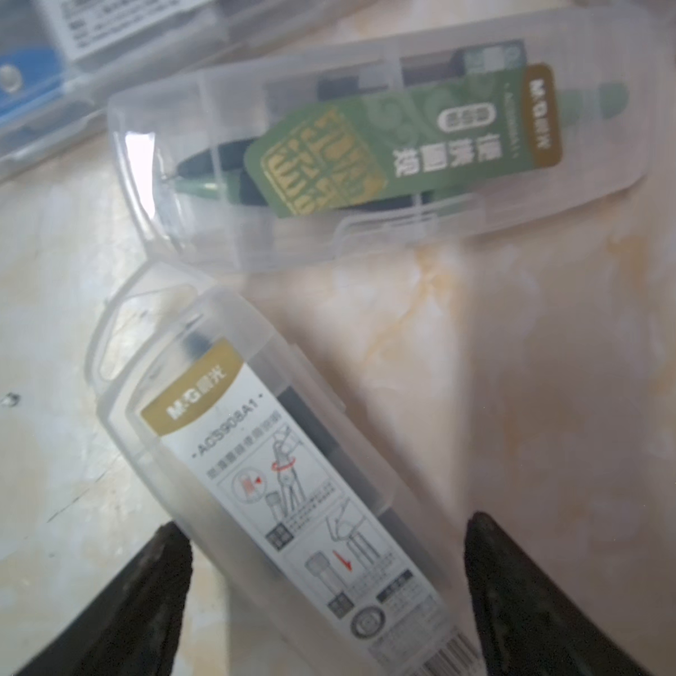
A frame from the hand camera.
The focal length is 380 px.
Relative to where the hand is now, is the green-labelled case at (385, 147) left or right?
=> right
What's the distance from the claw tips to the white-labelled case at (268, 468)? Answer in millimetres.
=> 29 mm
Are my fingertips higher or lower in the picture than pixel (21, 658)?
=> higher
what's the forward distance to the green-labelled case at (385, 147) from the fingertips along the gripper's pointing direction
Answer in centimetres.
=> 3.4 cm
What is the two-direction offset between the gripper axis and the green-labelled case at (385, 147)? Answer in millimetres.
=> 12 mm to the right, 83 mm up
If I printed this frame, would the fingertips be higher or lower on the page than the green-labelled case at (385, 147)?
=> lower
